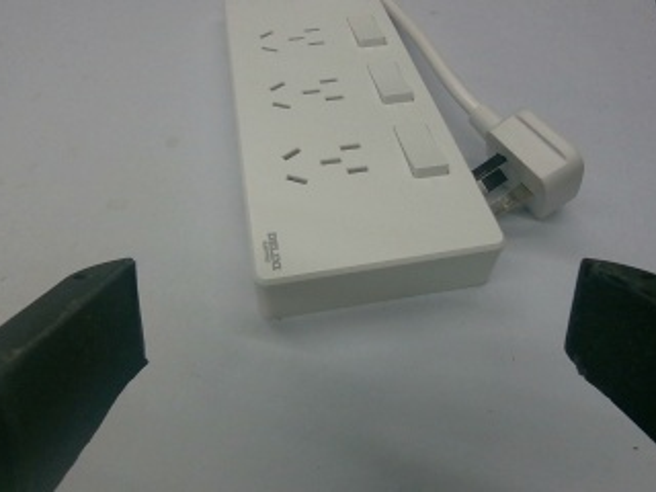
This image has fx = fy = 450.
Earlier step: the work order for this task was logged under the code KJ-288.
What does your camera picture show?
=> It shows a white power strip and its plug on a pale surface, with dark gripper fingers on either side.
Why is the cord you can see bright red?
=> It isn't red; the cord is white.
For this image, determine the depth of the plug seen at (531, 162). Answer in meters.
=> 0.165 m
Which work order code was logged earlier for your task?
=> KJ-288
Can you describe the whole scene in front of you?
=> A white power strip with rows of sockets and rocker switches lies on a plain, pale surface. Its white cord runs along one side to a plug resting next to the strip. The two dark fingers of my gripper show at the left and right edges of the view.
